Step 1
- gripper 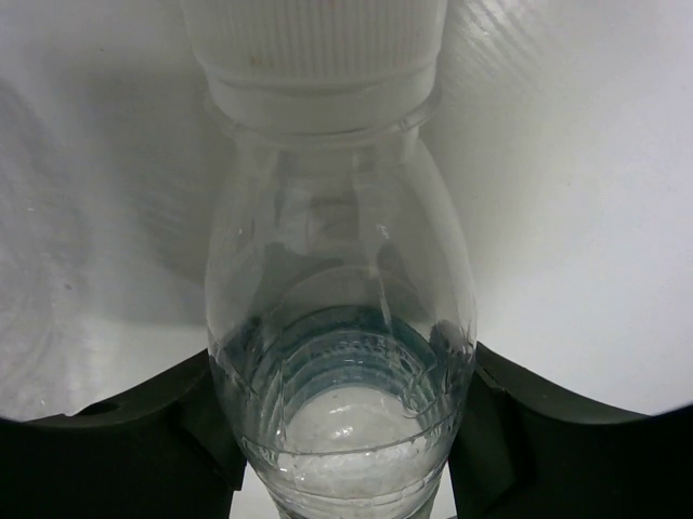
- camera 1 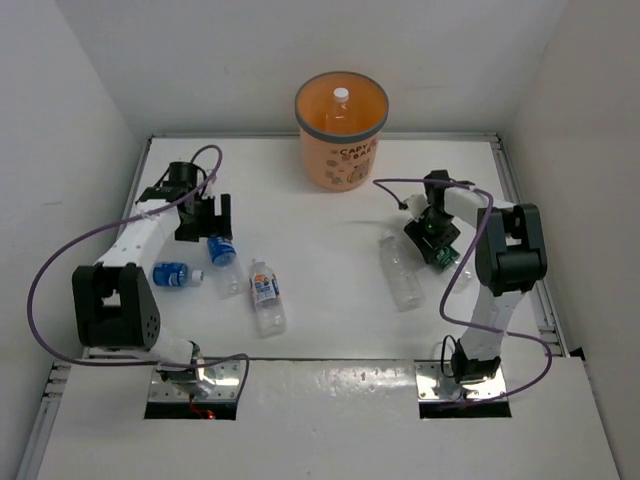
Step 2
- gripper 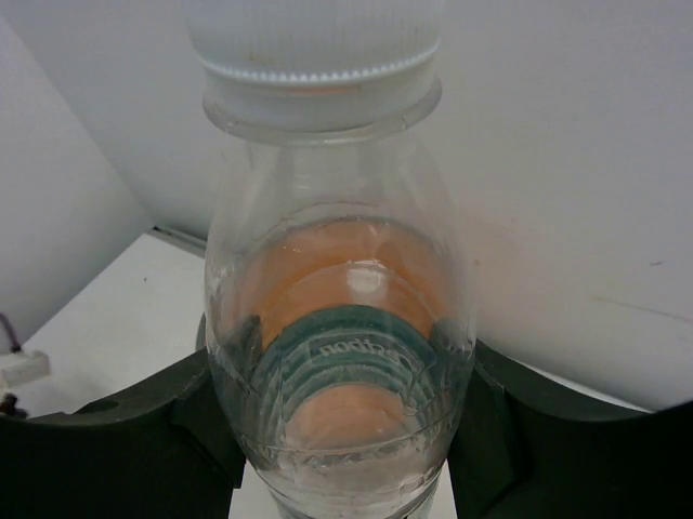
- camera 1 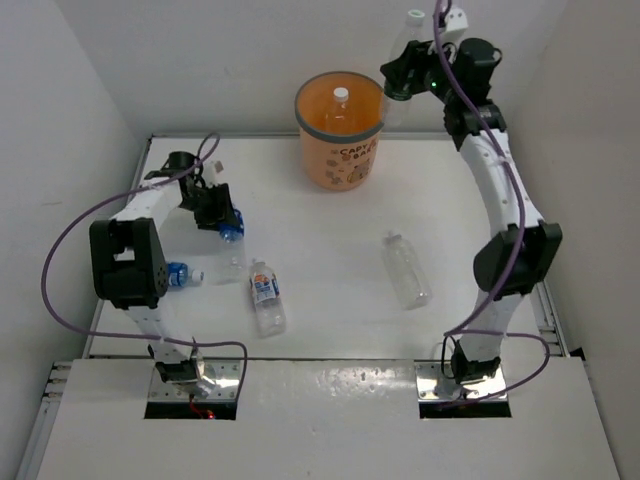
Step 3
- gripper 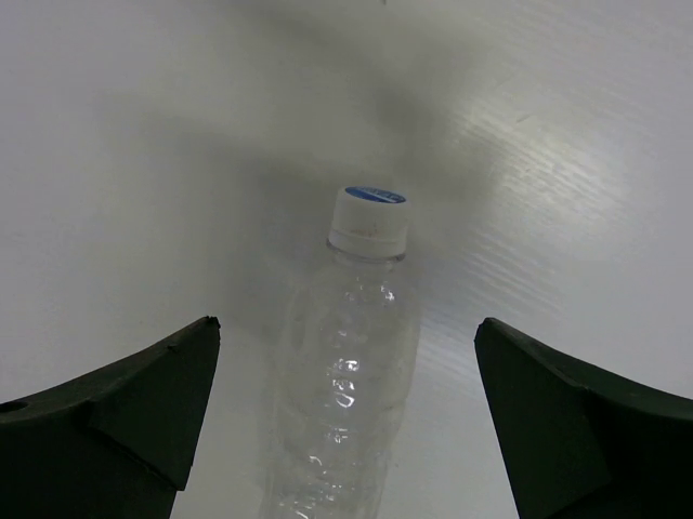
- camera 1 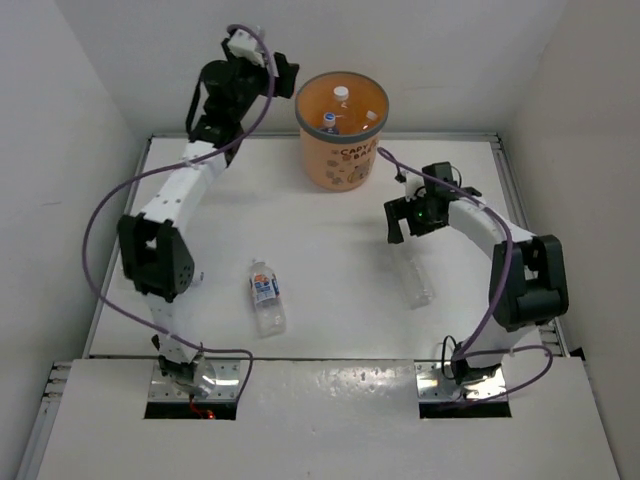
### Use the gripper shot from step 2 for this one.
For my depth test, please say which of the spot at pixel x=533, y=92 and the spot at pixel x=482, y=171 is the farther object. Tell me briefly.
The farther one is the spot at pixel x=482, y=171.

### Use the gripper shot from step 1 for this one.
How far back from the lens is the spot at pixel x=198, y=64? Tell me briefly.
I'd estimate 0.089 metres.

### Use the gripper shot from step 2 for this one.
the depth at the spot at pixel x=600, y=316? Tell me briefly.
The camera is 0.468 metres from the spot at pixel x=600, y=316.

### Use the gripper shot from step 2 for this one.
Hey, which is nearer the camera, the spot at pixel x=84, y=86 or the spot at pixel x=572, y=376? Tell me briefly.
The spot at pixel x=572, y=376 is nearer the lens.

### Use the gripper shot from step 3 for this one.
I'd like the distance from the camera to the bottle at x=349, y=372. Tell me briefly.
Maybe 0.235 metres.

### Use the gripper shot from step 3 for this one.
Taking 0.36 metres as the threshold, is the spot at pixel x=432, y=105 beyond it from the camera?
No.

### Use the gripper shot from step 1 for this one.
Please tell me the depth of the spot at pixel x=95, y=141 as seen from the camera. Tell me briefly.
Approximately 0.098 metres.

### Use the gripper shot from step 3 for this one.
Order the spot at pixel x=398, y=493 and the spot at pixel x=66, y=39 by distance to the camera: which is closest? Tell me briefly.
The spot at pixel x=66, y=39 is in front.

